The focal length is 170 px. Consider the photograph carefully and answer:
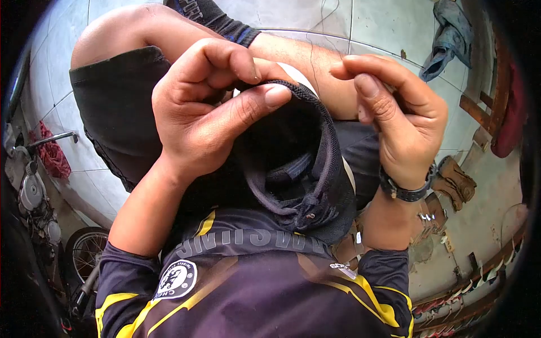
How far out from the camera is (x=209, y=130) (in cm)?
11.0

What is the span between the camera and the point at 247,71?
0.306ft

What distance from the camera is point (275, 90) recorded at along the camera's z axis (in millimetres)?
108

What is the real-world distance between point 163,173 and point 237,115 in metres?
0.096

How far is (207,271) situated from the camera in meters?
0.141

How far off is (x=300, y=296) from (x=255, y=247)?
87 millimetres

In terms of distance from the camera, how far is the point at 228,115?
0.111m

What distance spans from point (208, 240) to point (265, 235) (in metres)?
0.075

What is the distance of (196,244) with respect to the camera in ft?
0.656

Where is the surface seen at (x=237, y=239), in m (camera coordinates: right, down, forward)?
(-0.040, 0.094, 0.201)

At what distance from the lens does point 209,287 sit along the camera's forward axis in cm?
12.3

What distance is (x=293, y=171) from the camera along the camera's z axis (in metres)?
0.177

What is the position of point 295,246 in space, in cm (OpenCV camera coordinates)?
(3.6, 11.2, 21.8)

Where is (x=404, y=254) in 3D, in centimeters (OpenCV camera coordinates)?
(24.4, 16.4, 20.9)

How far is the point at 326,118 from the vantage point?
13.3cm

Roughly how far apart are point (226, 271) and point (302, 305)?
0.278 ft

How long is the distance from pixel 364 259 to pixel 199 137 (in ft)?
1.093
